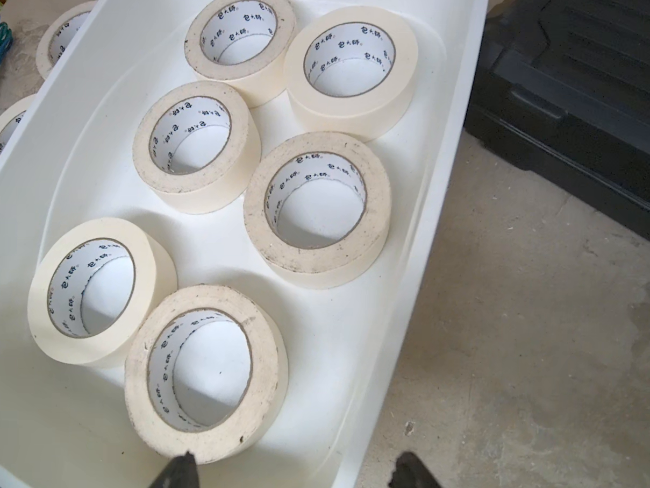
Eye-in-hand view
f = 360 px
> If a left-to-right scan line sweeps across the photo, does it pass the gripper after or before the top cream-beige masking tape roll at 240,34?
after
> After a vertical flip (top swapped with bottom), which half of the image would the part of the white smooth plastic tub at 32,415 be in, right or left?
left
